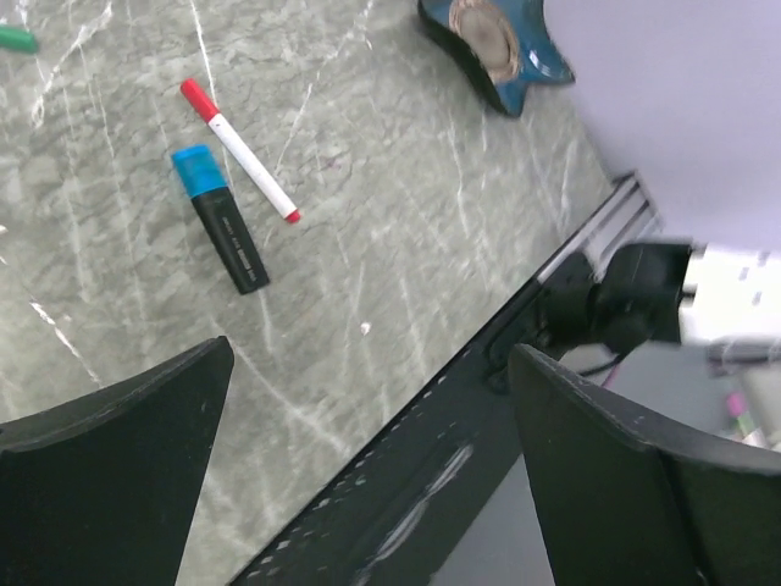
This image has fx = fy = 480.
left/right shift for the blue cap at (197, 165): left by 13 cm
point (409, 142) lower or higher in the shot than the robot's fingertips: higher
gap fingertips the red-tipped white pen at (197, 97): 28 cm
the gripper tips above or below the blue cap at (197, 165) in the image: below
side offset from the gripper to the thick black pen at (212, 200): left by 12 cm
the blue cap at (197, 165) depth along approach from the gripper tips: 19 cm
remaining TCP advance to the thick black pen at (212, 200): 17 cm
